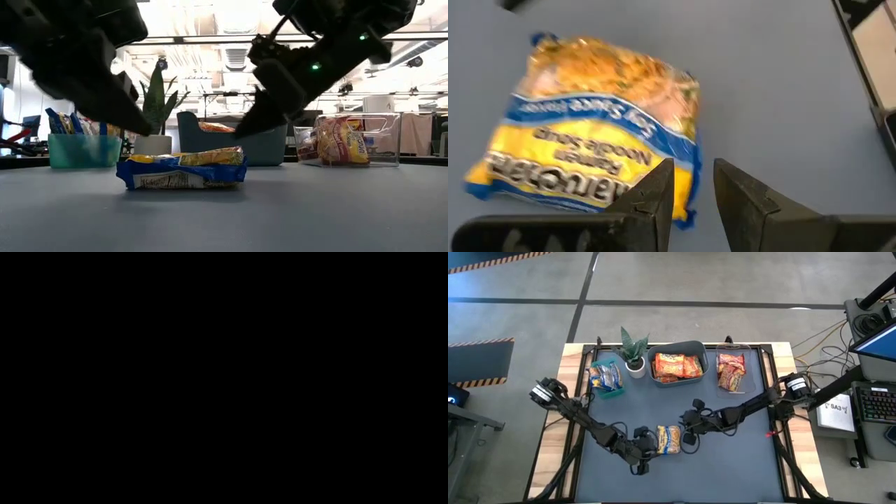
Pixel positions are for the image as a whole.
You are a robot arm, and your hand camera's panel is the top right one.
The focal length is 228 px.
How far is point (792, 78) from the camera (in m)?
0.229
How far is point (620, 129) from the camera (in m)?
0.131
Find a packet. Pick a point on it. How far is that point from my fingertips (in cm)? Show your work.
Where the fingertips would meet: pixel (695, 167), depth ~ 11.0 cm
Packet: pixel (588, 143), depth ~ 12.6 cm
Forward = object depth - fingertip depth = 12.6 - 11.0 = 1.6 cm
Right of the fingertips ~ -5.8 cm
Down from the fingertips ~ -1.0 cm
Straight-line distance = sqrt(forward**2 + right**2 + down**2) = sqrt(1.6**2 + (-5.8)**2 + (-1.0)**2) = 6.1 cm
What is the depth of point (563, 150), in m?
0.122
